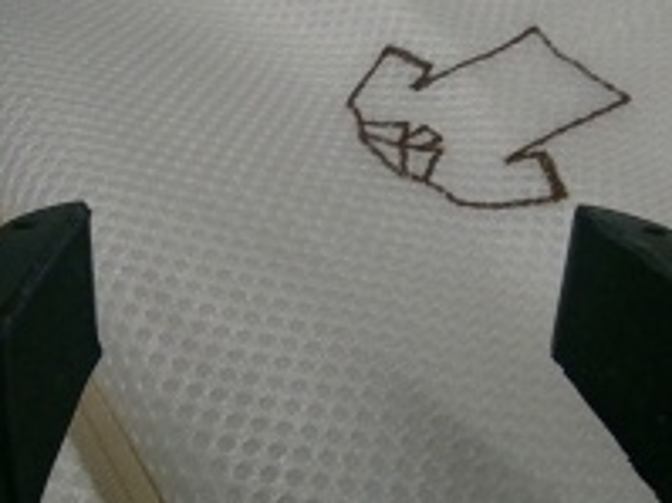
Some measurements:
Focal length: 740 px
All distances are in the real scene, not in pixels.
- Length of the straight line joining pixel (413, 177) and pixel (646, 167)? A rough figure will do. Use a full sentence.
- Going straight from pixel (413, 177) to pixel (646, 167) covers 5 centimetres.
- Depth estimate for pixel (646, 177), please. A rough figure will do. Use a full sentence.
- Looking through the camera, pixel (646, 177) is about 17 centimetres away.
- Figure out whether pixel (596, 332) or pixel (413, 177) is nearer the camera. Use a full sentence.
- Comparing how far pixel (413, 177) and pixel (596, 332) are from the camera, the nearer is pixel (596, 332).
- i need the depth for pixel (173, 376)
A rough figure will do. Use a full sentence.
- The distance between the camera and pixel (173, 376) comes out to 14 centimetres.
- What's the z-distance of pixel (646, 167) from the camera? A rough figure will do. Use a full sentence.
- The range from the camera to pixel (646, 167) is 17 centimetres.
